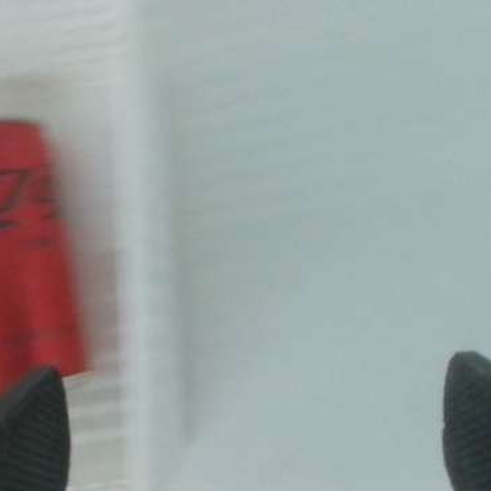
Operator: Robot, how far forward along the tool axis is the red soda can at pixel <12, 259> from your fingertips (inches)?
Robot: 7.4
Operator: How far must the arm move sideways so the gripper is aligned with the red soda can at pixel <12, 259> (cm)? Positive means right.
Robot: -11.6
